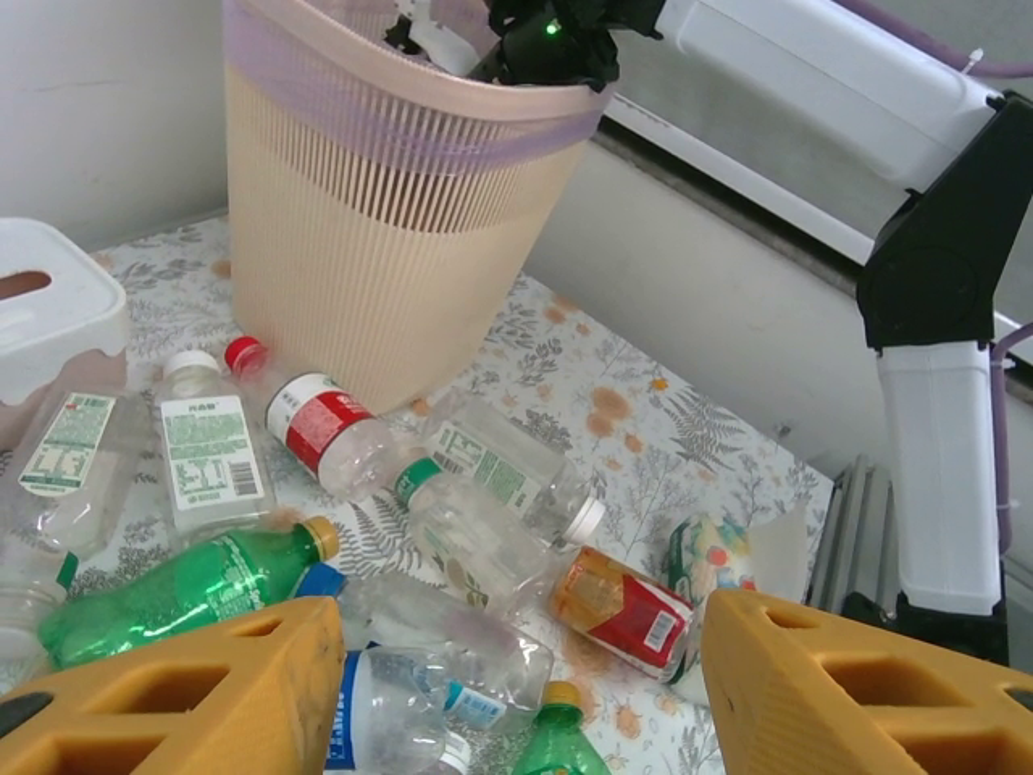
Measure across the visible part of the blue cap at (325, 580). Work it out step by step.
Actual size: about 2.6 cm
Opposite edges: (301, 580), (344, 580)
Size in pixels = 344 - 301 = 43 px
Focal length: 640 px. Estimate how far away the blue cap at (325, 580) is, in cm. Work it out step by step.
Distance = focal length * actual size / size in pixels = 640 * 2.6 / 43 = 38.7 cm
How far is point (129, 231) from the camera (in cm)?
66.3
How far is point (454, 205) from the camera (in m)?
0.414
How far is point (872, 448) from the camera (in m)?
0.819
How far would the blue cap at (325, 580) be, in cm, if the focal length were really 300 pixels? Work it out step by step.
Distance = focal length * actual size / size in pixels = 300 * 2.6 / 43 = 18.1 cm
